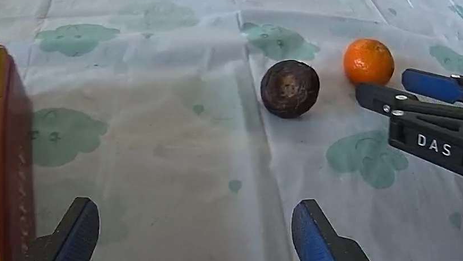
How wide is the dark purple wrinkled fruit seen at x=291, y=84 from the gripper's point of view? 3.7 centimeters
